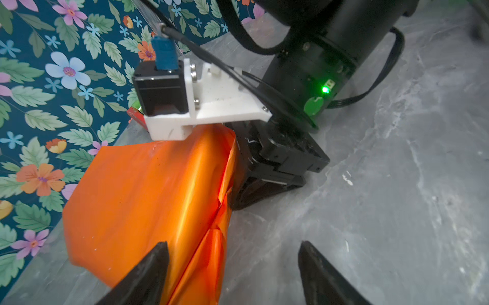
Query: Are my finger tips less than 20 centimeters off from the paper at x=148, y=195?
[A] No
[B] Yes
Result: B
